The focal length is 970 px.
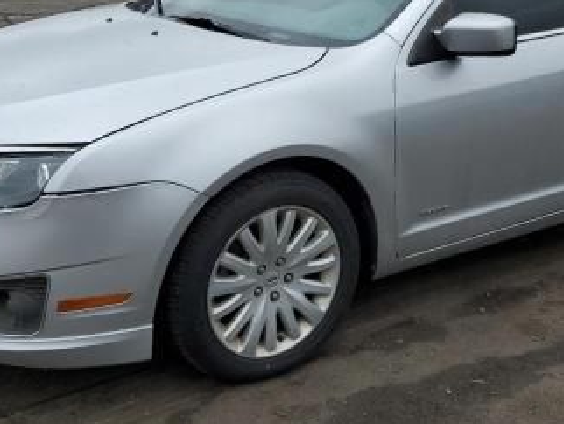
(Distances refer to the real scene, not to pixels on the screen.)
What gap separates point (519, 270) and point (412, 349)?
0.98 meters

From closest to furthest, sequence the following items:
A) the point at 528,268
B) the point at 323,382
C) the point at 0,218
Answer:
the point at 0,218 → the point at 323,382 → the point at 528,268

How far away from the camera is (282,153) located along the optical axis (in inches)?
125

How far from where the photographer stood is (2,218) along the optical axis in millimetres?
2867

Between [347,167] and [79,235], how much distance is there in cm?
97

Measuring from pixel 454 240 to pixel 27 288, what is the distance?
5.52 ft

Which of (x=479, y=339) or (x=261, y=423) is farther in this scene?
(x=479, y=339)

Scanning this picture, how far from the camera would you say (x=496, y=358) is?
3600 millimetres

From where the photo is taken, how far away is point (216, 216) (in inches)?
122

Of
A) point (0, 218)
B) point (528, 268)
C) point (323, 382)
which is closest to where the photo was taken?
point (0, 218)

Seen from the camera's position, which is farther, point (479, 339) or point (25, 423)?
point (479, 339)

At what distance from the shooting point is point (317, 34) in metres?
3.59

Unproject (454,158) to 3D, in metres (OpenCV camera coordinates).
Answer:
(0.65, -0.20, 3.66)

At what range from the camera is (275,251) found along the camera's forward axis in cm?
328

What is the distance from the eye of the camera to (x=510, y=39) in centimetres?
341

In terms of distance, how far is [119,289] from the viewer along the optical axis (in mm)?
2993

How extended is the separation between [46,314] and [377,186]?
123 centimetres

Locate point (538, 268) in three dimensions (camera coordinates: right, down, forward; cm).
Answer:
(117, 26, 443)

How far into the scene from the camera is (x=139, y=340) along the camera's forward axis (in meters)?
3.10

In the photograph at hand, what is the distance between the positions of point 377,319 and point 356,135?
898 mm

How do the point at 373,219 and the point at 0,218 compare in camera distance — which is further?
the point at 373,219

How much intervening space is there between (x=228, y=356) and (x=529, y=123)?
155cm

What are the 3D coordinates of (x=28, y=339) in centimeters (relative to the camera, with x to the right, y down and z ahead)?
(-76, 38, 299)
